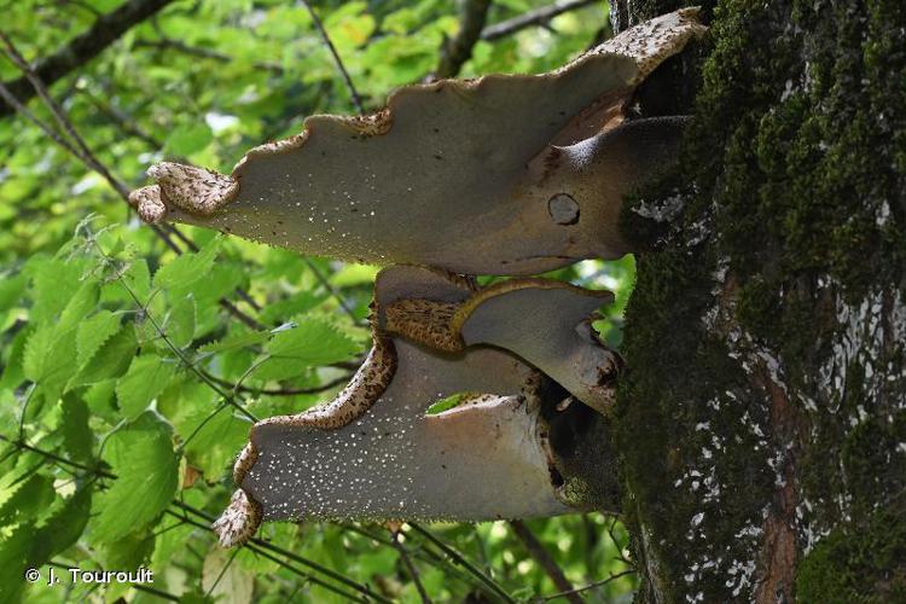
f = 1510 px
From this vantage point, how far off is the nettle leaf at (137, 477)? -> 83.9 centimetres
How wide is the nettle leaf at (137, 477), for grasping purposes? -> 4.4 centimetres
